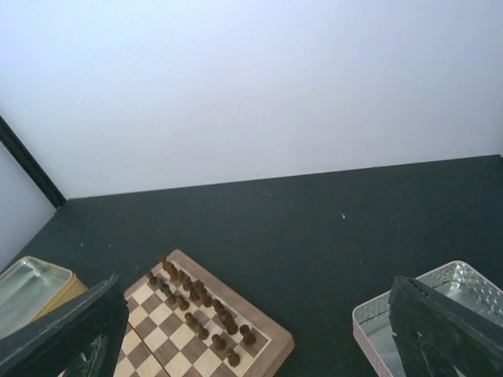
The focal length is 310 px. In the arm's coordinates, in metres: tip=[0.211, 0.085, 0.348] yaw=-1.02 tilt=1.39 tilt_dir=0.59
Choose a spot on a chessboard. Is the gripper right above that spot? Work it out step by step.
Chessboard: at (168, 342)
Going straight down, the gripper lands: below the picture
Error right in the picture: about -0.205 m
Error up in the picture: about 0.167 m
Picture right, in the arm's axes = (cos(yaw), sin(yaw)) = (cos(-1.02), sin(-1.02)) = (0.523, -0.852)
Picture up, in the arm's axes = (-sin(yaw), cos(yaw)) = (0.852, 0.523)
Move = error right * picture right + error up * picture up = -0.205 * (0.523, -0.852) + 0.167 * (0.852, 0.523) = (0.035, 0.262) m
Goal = tip + move = (0.211, 0.085) + (0.035, 0.262) = (0.246, 0.347) m
Distance to move = sqrt(0.035^2 + 0.262^2) = 0.264 m
Lined up (within 0.02 m)? 0.264 >= 0.02, so no
